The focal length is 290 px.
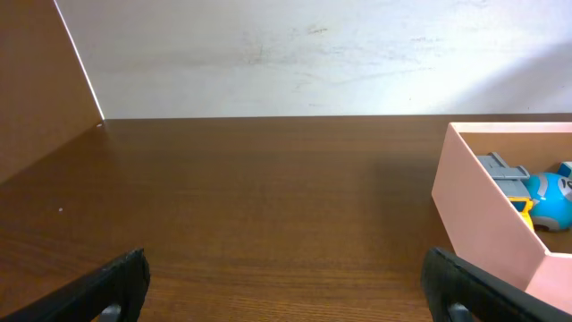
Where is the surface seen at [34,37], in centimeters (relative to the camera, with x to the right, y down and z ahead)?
(-46.7, -23.1, 53.2)

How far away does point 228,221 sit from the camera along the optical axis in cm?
36.3

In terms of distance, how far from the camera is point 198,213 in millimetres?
381

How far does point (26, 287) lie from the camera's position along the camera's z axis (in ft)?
0.980

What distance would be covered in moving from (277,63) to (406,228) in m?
0.395

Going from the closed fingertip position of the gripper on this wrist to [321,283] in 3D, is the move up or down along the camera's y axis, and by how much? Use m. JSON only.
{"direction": "down", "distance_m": 0.084}

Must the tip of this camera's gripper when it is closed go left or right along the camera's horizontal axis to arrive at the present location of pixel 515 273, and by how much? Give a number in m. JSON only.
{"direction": "right", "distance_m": 0.151}

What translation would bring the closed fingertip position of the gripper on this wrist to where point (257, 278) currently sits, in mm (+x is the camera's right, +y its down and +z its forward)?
(-28, 83, 194)

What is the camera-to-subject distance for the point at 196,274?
0.981 feet

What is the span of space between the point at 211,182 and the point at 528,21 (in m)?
0.583

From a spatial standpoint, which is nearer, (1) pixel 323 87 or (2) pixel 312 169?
(2) pixel 312 169

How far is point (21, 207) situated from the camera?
41.9 cm

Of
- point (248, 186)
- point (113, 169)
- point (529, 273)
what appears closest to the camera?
point (529, 273)

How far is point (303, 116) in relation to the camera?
62.3 centimetres

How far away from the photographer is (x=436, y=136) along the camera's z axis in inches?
19.99

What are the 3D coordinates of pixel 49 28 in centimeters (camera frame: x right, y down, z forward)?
(-46.3, -26.1, 56.1)

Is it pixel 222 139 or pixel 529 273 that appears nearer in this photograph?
pixel 529 273

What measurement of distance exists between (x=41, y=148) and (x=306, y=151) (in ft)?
1.655

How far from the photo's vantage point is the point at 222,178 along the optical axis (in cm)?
44.7

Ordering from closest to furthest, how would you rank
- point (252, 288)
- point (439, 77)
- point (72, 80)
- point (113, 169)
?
point (252, 288), point (113, 169), point (439, 77), point (72, 80)

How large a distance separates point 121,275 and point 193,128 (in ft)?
1.848

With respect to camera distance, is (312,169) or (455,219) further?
(312,169)

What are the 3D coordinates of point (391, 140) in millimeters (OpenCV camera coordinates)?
(184, -37, 507)

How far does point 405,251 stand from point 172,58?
55.7 centimetres

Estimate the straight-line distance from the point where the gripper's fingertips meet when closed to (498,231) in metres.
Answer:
0.196

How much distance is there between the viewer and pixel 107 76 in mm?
639

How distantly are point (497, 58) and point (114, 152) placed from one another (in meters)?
0.725
